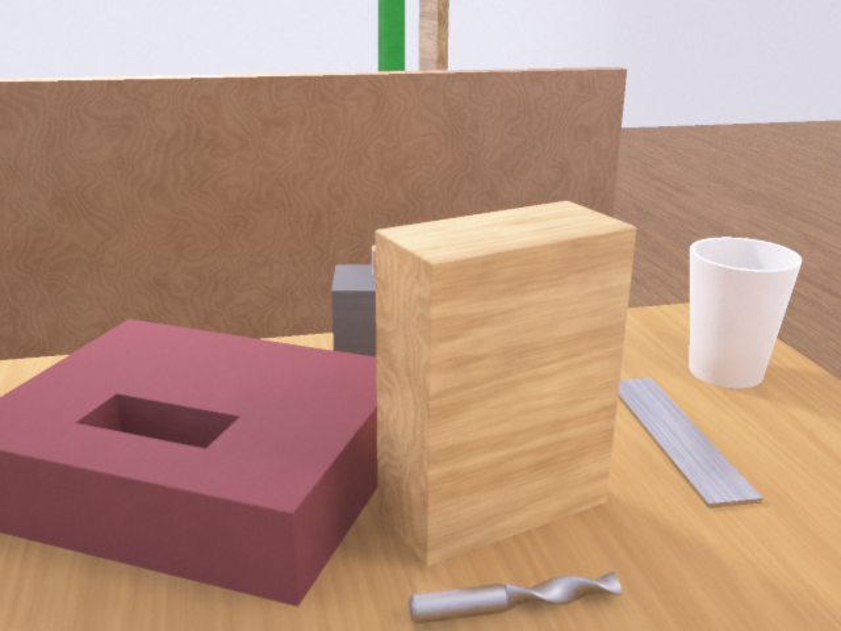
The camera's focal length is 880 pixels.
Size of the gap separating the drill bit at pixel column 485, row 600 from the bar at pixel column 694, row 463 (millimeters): 94
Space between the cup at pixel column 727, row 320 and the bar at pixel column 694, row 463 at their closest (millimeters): 36
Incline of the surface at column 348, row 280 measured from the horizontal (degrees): 0
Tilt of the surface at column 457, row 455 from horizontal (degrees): 90
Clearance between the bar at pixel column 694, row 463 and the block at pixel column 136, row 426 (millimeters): 150
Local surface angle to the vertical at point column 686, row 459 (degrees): 90
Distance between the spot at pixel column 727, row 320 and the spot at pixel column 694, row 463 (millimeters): 123
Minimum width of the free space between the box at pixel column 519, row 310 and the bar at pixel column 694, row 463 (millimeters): 54
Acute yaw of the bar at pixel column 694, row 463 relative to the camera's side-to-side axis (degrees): 80
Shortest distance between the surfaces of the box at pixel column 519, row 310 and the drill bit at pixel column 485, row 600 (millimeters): 29
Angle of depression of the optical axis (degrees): 23
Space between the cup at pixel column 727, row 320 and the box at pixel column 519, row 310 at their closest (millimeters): 154
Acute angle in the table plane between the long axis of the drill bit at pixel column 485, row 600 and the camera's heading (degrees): 79
